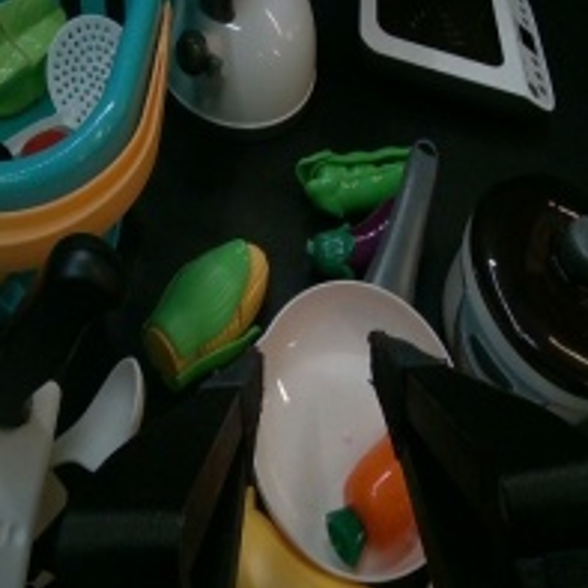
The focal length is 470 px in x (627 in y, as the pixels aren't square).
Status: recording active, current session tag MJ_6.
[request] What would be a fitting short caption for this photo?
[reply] Toy kitchen playset on a dark surface
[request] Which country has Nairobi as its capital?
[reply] Kenya
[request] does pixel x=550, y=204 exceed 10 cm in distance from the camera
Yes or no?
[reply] Yes.
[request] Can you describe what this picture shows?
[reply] A gripper's black jaws reach over a dark surface scattered with toy cookware, toy vegetables and colourful tubs.
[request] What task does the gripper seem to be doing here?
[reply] Handling toy food and cookware
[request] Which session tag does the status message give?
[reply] The session tag is MJ_6.
